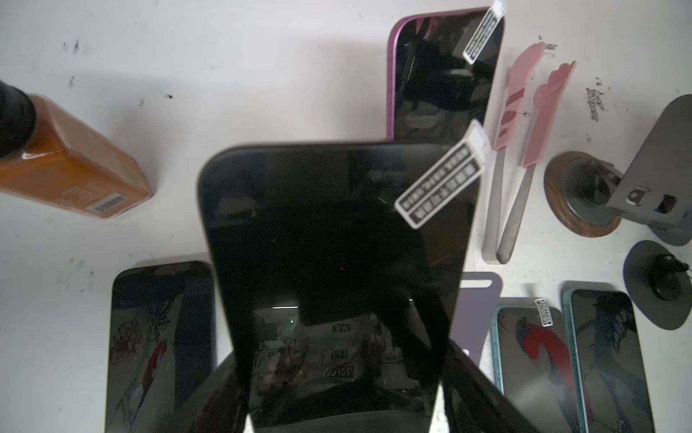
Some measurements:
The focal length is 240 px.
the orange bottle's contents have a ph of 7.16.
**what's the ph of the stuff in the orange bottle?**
the ph of the orange bottle's contents is 7.16.

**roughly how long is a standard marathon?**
about 42.2 kilometers

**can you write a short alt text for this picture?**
several phones, an orange bottle and a pair of pink-tipped utensils lie on a scuffed white surface, seen from above.

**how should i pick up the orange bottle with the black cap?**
grip it firmly around the body rather than by the cap, in case the cap is loose.

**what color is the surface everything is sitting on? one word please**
white

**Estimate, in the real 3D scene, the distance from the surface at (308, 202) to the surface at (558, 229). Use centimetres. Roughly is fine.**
32 cm.

